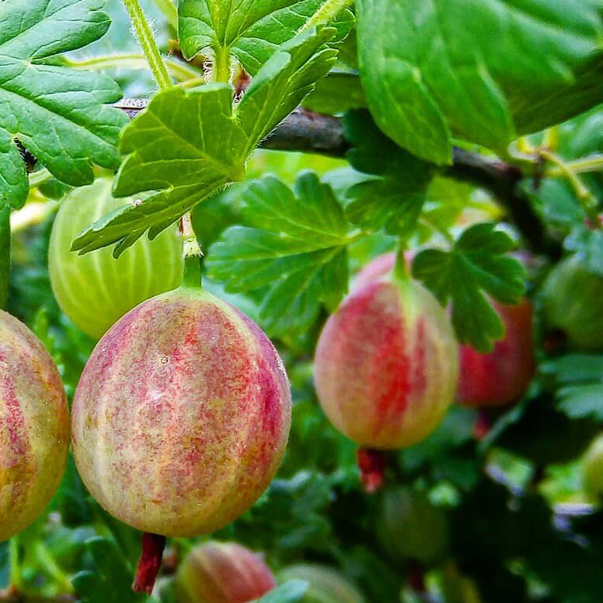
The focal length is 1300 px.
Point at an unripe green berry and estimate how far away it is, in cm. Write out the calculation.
Position in the image: (106, 271)
Edge pixels: (60, 203), (137, 303)
Apparent span = √((137 − 60)² + (303 − 203)²) = 126 px
Actual span ≈ 1.5 cm
Distance = focal length × actual span ÷ apparent span = 1300 × 1.5 ÷ 126 = 15.5 cm
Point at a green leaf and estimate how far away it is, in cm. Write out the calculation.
Position in the image: (202, 142)
Edge pixels: (72, 247), (328, 35)
Apparent span = √((328 − 72)² + (247 − 35)²) = 332 px
Actual span ≈ 3.0 cm
Distance = focal length × actual span ÷ apparent span = 1300 × 3.0 ÷ 332 = 11.7 cm
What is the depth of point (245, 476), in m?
0.128
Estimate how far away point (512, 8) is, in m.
0.106
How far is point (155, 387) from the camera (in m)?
0.126
